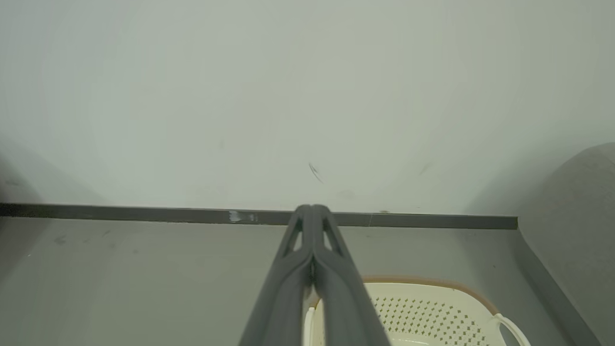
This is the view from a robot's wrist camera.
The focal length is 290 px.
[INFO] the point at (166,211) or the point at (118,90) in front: The point at (118,90)
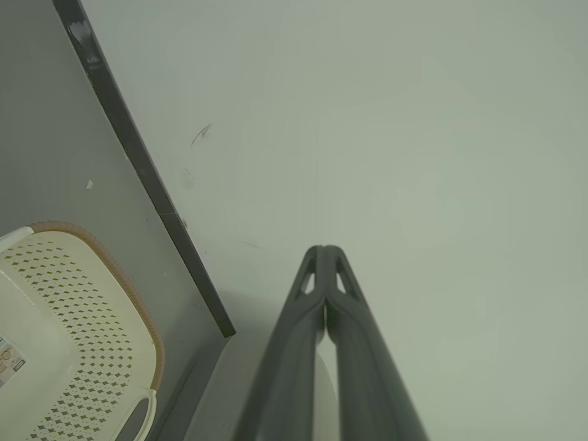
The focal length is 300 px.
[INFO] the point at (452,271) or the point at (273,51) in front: The point at (273,51)
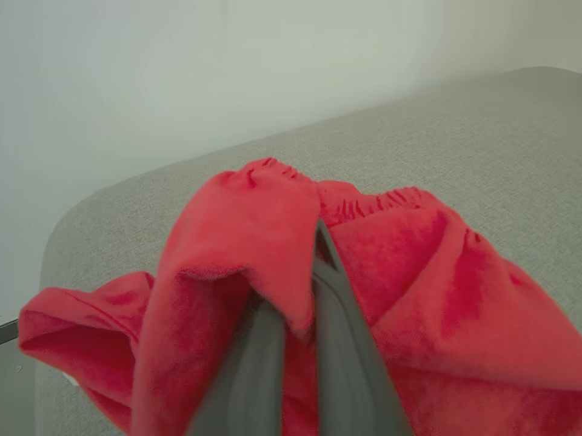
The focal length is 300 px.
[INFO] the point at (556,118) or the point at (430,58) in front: The point at (556,118)
